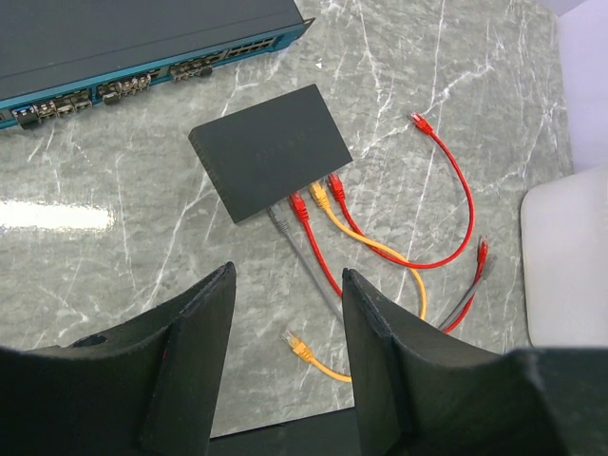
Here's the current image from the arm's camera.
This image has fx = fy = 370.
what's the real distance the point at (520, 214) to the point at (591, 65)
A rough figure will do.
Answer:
0.40 m
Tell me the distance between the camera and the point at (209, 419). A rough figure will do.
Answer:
0.11 m
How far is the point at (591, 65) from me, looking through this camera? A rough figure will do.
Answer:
0.75 m
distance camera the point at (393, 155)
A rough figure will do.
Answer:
0.51 m
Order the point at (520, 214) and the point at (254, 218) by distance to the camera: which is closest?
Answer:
the point at (254, 218)
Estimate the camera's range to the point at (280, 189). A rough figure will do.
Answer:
0.39 m
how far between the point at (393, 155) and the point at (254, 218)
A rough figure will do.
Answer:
0.23 m
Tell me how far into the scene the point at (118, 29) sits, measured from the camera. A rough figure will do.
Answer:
0.31 m
